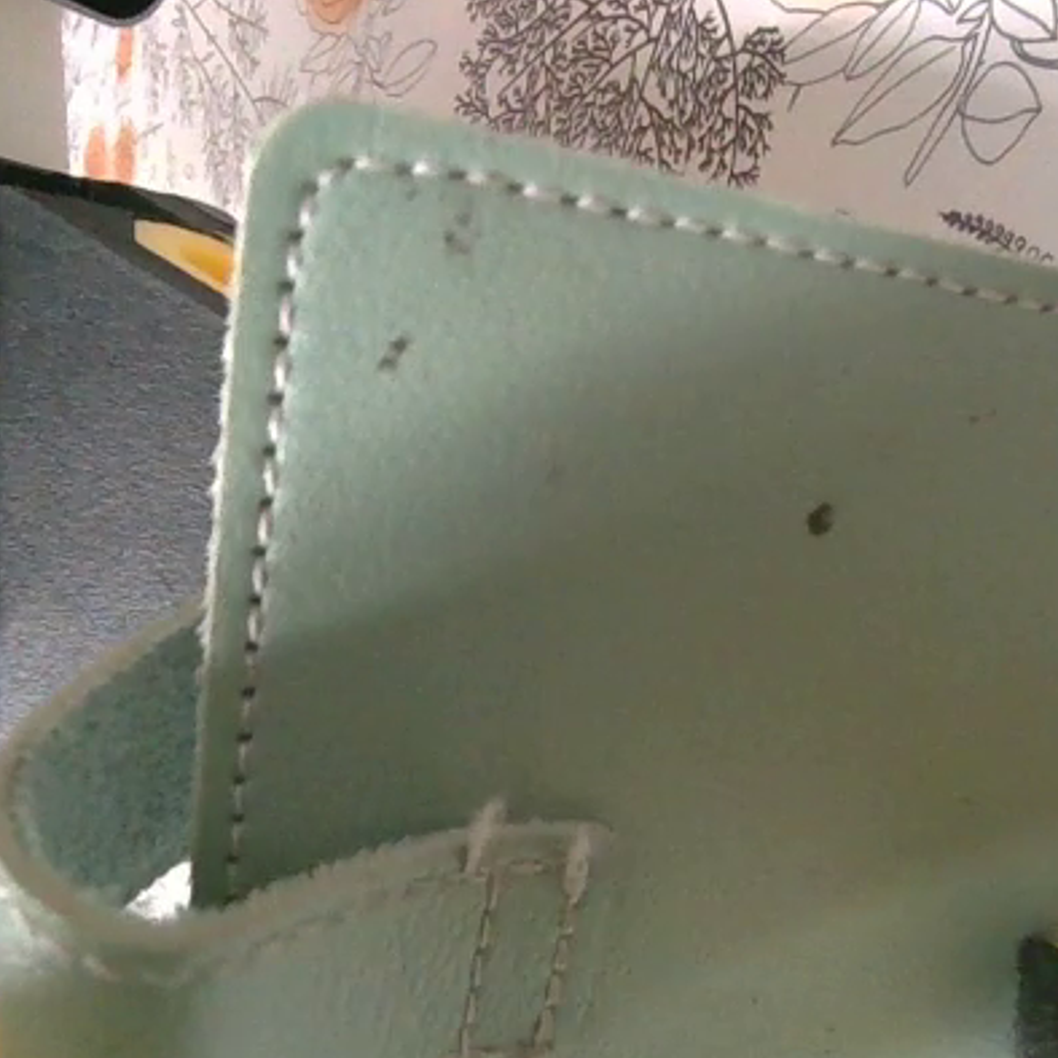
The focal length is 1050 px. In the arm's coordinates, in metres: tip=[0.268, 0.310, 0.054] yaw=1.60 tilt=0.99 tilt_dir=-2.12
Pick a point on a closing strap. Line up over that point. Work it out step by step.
Closing strap: pixel (285, 1029)
Spot straight below the gripper: (907, 916)
Offset right in the image: about 0.019 m, after correcting for the viewing angle (in raw pixels, the point is left of the landing spot)
Offset up in the image: about 0.011 m, after correcting for the viewing angle (in raw pixels, the point is below the landing spot)
Image right, in the arm's axes = (cos(yaw), sin(yaw)) = (cos(1.60), sin(1.60)) = (-0.029, 1.000)
Image up, in the arm's axes = (-sin(yaw), cos(yaw)) = (-1.000, -0.029)
Move = offset right * image right + offset up * image up = 0.019 * (-0.029, 1.000) + 0.011 * (-1.000, -0.029) = (-0.012, 0.019) m
New position = tip + move = (0.268, 0.310) + (-0.012, 0.019) = (0.256, 0.329) m
Length of the move = sqrt((-0.012)^2 + 0.019^2) = 0.022 m
Lined up before moving (within 0.02 m)? 0.022 >= 0.02, so no
